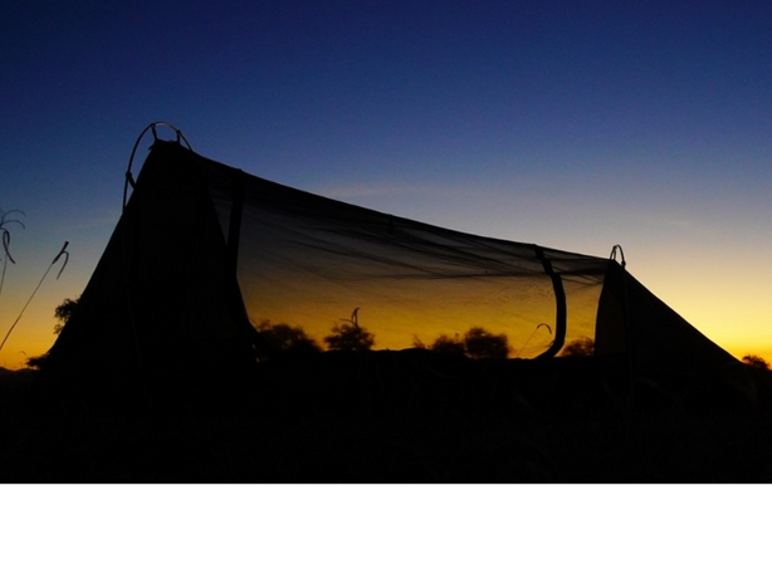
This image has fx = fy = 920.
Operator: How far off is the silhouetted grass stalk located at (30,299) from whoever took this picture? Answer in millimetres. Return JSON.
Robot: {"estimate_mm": 2465}
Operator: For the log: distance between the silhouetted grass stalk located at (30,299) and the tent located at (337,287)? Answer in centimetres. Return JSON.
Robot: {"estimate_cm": 106.9}
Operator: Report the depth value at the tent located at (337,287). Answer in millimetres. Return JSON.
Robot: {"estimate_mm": 3259}
